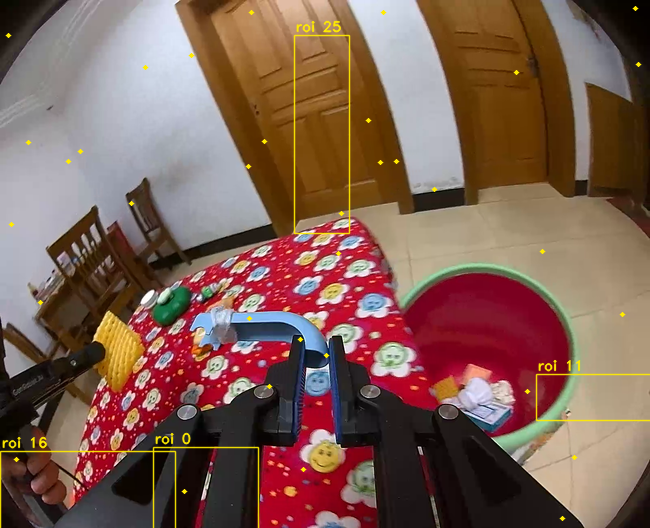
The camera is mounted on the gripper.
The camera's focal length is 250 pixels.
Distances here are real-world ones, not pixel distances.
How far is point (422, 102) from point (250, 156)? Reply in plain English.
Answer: The segment joining point (422, 102) and point (250, 156) has a length of 1.10 m.
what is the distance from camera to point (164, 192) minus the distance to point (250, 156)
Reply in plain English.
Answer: Subtracting the depth of point (250, 156) from that of point (164, 192) gives 0.26 m.
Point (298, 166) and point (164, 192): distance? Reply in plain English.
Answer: The direct distance between point (298, 166) and point (164, 192) works out to 1.14 m.
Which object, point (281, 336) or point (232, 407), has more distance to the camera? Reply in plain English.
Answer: Of point (281, 336) and point (232, 407), the more remote from the camera is point (281, 336).
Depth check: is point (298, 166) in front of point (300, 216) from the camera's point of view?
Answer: yes
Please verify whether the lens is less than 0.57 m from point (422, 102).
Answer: no
